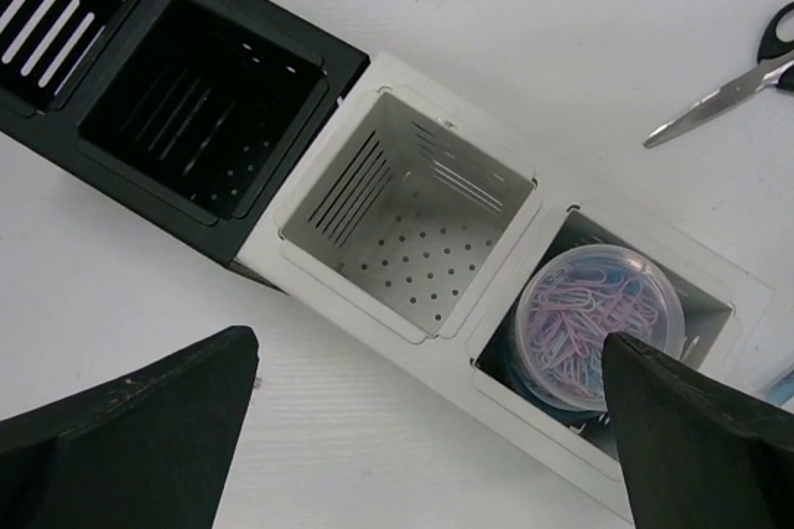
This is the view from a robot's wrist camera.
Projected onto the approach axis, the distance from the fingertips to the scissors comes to 0.256 m.
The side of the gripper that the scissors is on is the right.
